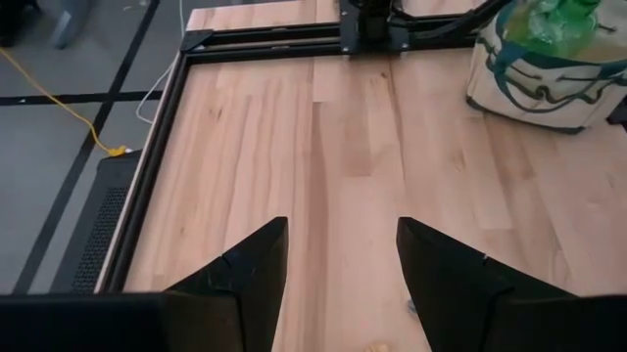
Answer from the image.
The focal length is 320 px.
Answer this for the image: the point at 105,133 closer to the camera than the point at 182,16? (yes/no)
yes

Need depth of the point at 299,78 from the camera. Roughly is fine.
586 mm

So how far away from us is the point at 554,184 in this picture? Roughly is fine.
441 mm

